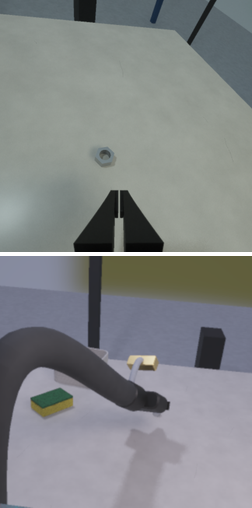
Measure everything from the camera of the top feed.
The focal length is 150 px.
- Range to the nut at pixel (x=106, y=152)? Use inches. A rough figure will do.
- 7 in
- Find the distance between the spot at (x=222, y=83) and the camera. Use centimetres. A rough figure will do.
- 36 cm
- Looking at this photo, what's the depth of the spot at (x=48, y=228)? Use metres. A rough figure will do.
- 0.12 m
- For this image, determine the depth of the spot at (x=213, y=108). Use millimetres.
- 288 mm
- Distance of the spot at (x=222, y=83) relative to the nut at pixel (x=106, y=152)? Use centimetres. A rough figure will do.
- 33 cm
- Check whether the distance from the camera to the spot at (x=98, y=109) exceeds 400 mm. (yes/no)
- No
